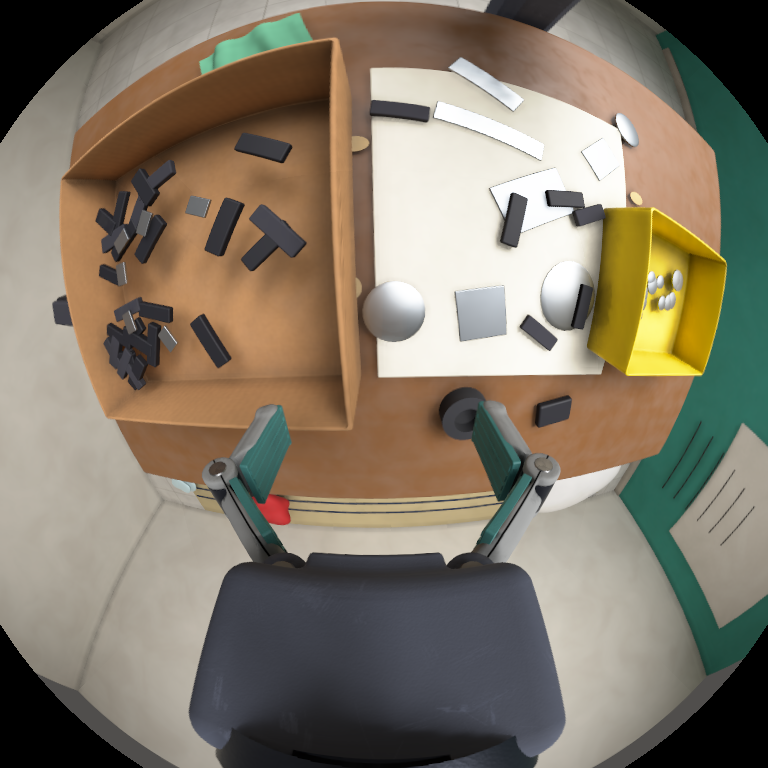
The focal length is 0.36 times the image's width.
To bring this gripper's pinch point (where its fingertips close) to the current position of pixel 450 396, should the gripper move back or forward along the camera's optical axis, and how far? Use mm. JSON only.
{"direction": "forward", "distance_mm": 201}

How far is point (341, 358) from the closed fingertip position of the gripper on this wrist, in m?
0.084

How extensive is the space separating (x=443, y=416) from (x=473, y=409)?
4.7cm

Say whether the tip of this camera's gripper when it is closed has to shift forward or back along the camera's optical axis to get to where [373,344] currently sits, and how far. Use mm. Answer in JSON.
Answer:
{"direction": "forward", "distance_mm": 179}

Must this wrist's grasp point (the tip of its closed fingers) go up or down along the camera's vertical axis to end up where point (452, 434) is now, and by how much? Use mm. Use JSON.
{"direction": "down", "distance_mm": 46}

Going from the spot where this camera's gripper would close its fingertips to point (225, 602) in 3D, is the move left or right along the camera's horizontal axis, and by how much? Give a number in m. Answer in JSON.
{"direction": "left", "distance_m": 0.031}

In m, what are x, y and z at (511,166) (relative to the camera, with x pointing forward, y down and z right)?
(0.207, -0.236, 0.138)

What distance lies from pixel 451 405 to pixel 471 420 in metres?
0.053

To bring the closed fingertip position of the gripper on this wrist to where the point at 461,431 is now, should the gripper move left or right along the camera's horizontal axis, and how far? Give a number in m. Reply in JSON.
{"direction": "right", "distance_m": 0.102}

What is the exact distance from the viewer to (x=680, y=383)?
0.341 meters

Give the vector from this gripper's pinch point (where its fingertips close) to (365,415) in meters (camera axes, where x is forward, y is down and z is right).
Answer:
(0.225, 0.022, -0.023)

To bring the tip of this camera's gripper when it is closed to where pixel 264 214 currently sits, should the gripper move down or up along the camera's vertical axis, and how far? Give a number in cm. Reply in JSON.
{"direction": "up", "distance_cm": 16.1}

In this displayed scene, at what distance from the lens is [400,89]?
166 millimetres

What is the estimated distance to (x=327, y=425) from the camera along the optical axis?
236 mm

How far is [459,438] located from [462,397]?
61 mm

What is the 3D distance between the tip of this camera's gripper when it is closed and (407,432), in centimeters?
24.6

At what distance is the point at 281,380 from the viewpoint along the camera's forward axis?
0.316 meters

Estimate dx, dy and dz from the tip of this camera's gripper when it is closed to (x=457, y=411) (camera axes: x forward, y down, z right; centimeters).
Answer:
(18.9, 1.4, 9.2)

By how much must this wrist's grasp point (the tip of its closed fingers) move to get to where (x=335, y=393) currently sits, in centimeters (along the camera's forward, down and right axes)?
(15.1, -0.9, -4.9)

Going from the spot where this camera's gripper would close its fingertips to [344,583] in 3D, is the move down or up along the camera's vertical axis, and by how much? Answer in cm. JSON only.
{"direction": "down", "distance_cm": 2.1}
